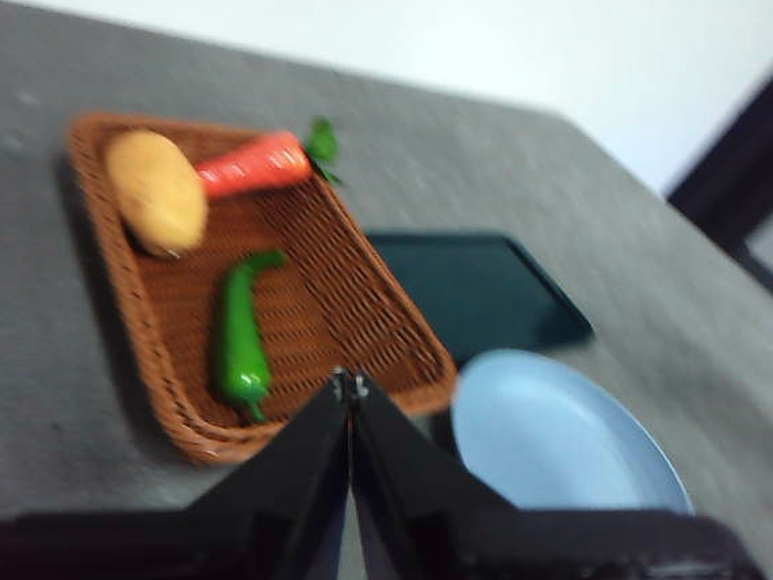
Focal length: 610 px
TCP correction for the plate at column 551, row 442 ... right: 15.7 centimeters, down: 22.4 centimeters
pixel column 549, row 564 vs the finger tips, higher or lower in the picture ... lower
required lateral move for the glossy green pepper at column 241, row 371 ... left
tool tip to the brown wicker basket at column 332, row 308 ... 33.0 centimeters
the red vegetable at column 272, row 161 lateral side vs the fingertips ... left
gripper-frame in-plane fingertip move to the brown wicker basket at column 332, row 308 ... left: 1.3 centimeters, down: 11.9 centimeters
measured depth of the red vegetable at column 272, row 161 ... 48.7 centimeters
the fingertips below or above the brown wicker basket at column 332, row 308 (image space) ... below
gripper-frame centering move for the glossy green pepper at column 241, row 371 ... left: 6.3 centimeters, down: 10.9 centimeters
